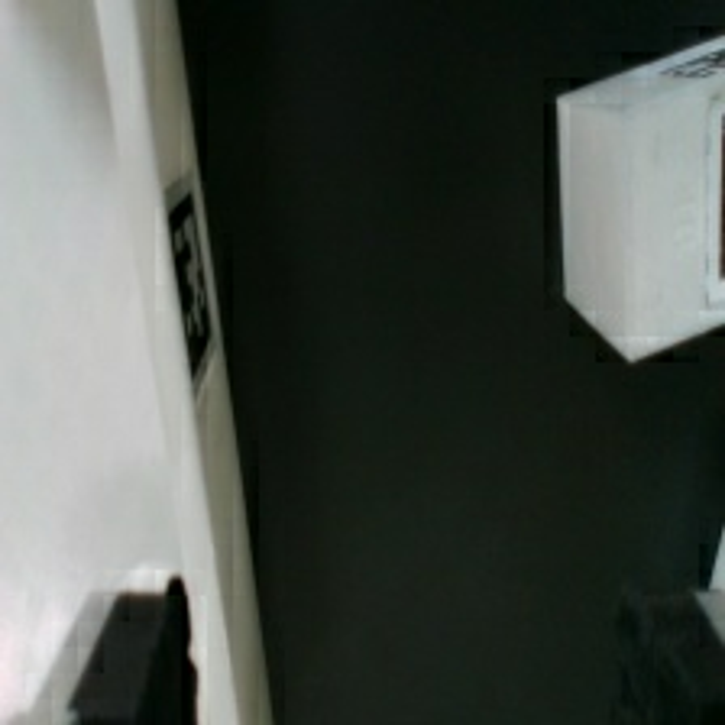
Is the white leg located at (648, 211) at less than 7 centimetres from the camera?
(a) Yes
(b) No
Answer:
b
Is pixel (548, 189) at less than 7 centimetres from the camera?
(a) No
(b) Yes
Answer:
a
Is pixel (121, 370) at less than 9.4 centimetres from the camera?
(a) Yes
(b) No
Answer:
b
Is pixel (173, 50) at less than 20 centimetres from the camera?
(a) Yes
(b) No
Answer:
a
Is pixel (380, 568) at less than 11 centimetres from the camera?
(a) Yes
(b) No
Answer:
b
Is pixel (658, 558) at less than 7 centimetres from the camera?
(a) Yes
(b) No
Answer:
b
